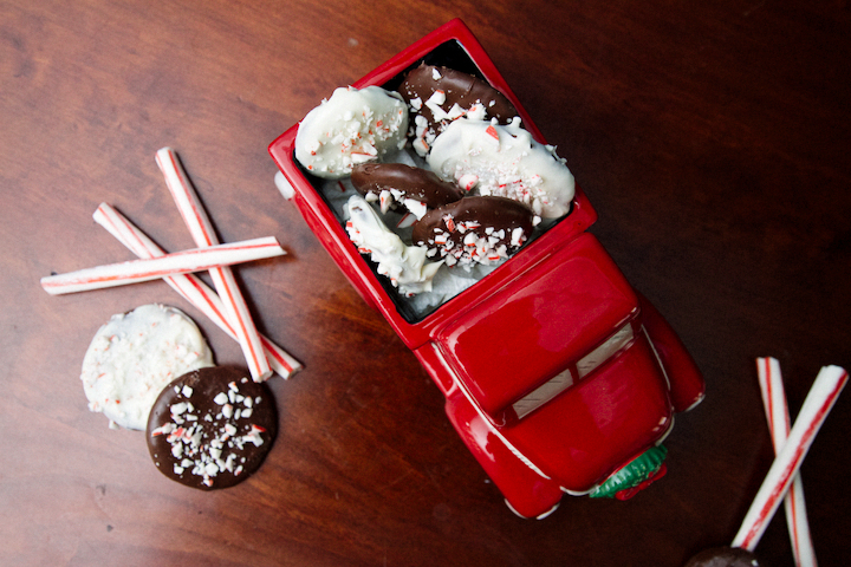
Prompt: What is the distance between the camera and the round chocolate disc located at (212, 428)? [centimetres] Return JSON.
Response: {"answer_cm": 28.8}

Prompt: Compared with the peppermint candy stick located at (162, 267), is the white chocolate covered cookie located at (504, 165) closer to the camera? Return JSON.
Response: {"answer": true}

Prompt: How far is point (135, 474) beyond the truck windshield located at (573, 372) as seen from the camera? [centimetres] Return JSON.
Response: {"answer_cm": 7.5}

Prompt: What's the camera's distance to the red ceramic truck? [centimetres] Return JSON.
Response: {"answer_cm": 20.1}

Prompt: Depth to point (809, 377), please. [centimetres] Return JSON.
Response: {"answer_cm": 29.2}

